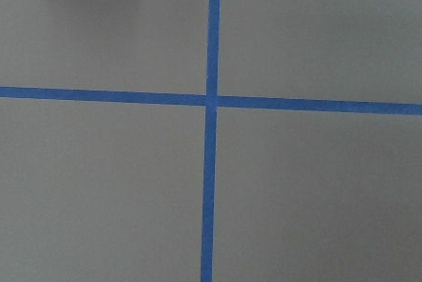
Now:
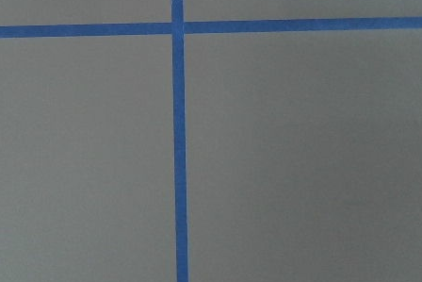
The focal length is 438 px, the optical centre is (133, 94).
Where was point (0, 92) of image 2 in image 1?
[42, 150]
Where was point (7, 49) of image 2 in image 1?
[52, 110]
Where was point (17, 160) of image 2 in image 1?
[52, 215]
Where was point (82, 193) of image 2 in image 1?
[111, 252]
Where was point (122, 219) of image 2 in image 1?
[148, 280]
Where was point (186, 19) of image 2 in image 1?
[219, 93]
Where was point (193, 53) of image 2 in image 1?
[225, 125]
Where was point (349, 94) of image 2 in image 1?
[376, 175]
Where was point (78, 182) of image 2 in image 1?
[108, 241]
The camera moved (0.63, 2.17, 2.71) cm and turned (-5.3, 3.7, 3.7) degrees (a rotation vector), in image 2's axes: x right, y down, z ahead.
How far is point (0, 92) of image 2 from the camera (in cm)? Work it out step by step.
Same point in image 1: (42, 150)
Lens distortion: small
Without the rotation = (42, 150) rotated by (5.3, -3.7, -3.7) degrees = (15, 116)
Parallax in y = 116 − 92 = 24 px
Pixels from centre = 116 − 94 = 22 px
Depth = (focal length × move down − pixels from centre × move ahead) / parallax = (438 × 2.17 − 22 × 2.71) / 24 = (950.46 − 59.62) / 24 = 890.84 / 24 = 37.1 cm
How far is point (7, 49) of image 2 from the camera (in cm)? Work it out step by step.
Same point in image 1: (52, 110)
Lens distortion: small
Without the rotation = (52, 110) rotated by (5.3, -3.7, -3.7) degrees = (22, 76)
Parallax in y = 76 − 49 = 27 px
Pixels from centre = 76 − 94 = -18 px
Depth = (focal length × move down − pixels from centre × move ahead) / parallax = (438 × 2.17 − (-18) × 2.71) / 27 = (950.46 − (-48.78)) / 27 = 999.24 / 27 = 37.0 cm
